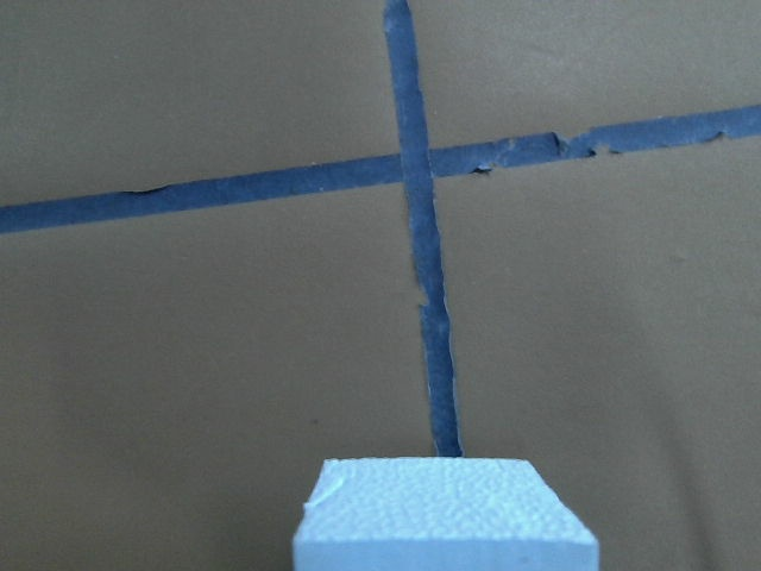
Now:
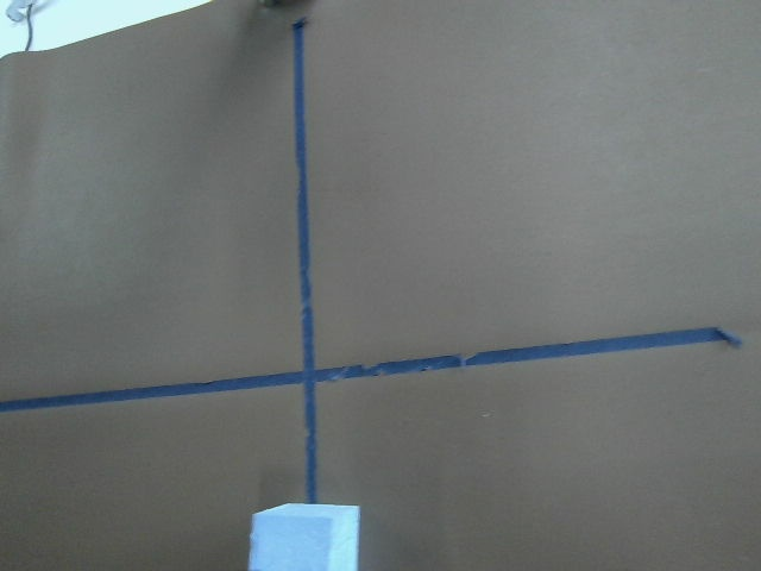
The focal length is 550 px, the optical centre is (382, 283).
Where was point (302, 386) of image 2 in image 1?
[401, 186]
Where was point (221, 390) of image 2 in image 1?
[188, 211]
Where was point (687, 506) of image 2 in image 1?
out of view
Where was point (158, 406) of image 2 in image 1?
[26, 255]
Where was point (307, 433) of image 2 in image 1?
[419, 300]
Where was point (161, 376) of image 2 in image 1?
[25, 184]
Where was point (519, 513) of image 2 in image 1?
out of view
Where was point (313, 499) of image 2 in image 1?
[446, 450]
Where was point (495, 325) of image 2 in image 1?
out of view
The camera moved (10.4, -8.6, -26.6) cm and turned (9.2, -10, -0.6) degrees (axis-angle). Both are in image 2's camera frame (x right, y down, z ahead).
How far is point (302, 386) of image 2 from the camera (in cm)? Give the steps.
Same point in image 1: (401, 186)
Lens distortion: small
Corrected for the turn = (401, 186) rotated by (-9.2, 10, 0.6) degrees = (498, 275)
Parallax in x = 498 - 302 = 196 px
Pixels from centre = 498 - 382 = 116 px
Depth = (focal length * move right - pixels from centre * move ahead) / parallax = (550 * 10.4 - 116 * (-26.6)) / 196 = (5720 - (-3085.6)) / 196 = 8805.6 / 196 = 44.9 cm
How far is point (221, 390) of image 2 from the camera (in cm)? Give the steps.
Same point in image 1: (188, 211)
Lens distortion: small
Corrected for the turn = (188, 211) rotated by (-9.2, 10, 0.6) degrees = (292, 300)
Parallax in y = 300 - 390 = -90 px
Pixels from centre = 300 - 283 = 17 px
Depth = (focal length * move down - pixels from centre * move ahead) / parallax = (550 * (-8.6) - 17 * (-26.6)) / (-90) = (-4730 - (-452.2)) / (-90) = -4277.8 / (-90) = 47.5 cm
